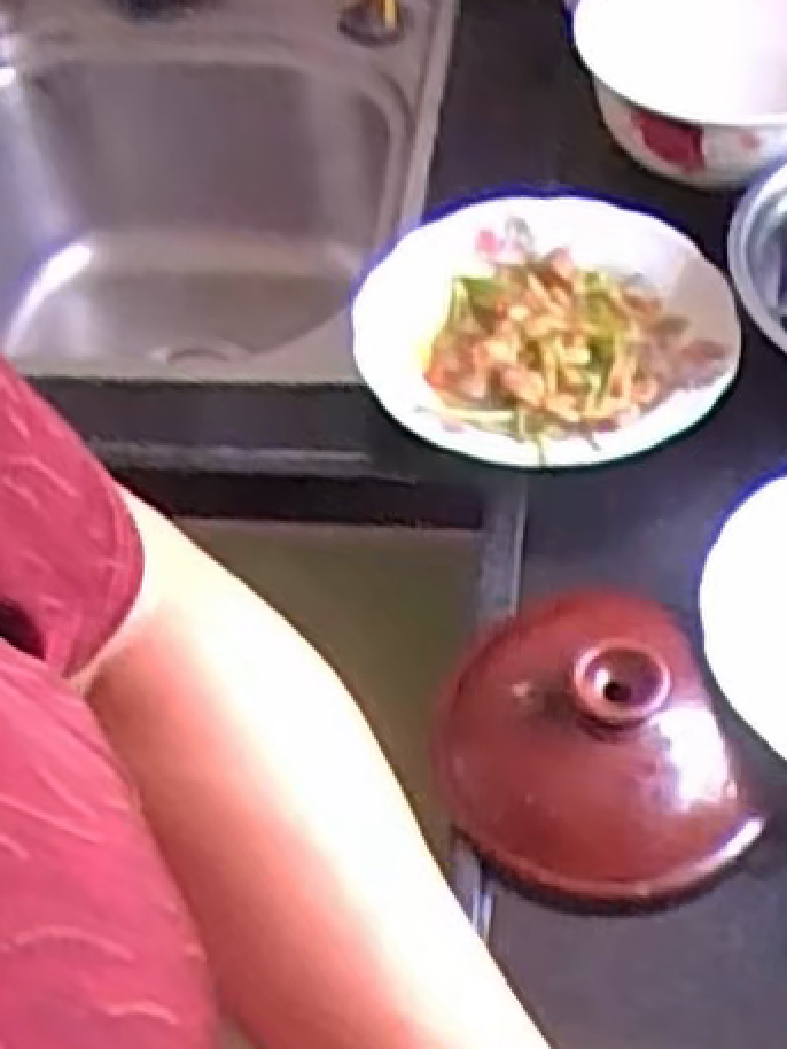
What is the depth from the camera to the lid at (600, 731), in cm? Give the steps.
Edges: (448, 816), (764, 816)
True size parallel to the image plane: about 13.5 cm
Apparent size = 764 - 448 = 316 px
Focal length: about 1580 px
Depth = focal length * true size / apparent size = 1580 * 13.5 / 316 = 67.5 cm
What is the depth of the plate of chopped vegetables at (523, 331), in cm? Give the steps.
Edges: (351, 331), (740, 331)
True size parallel to the image plane: about 20.6 cm
Apparent size = 740 - 351 = 389 px
Depth = focal length * true size / apparent size = 1580 * 20.6 / 389 = 83.7 cm
